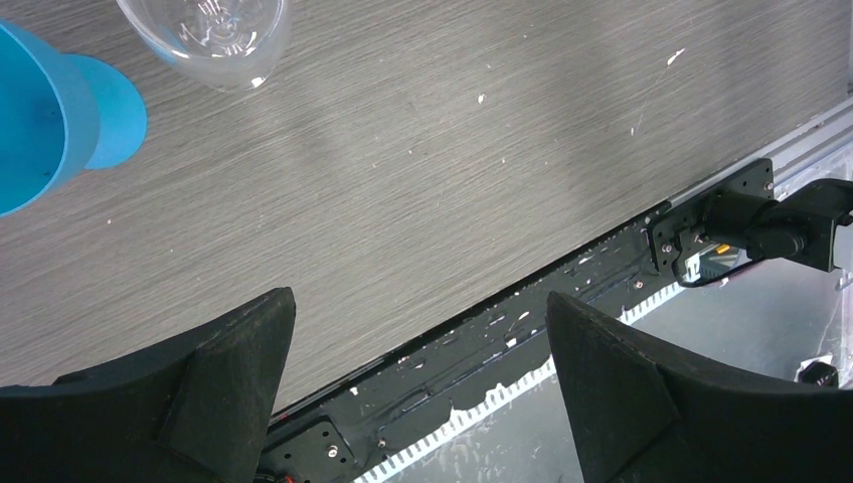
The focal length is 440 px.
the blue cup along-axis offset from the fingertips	7 cm.
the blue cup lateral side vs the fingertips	Left.
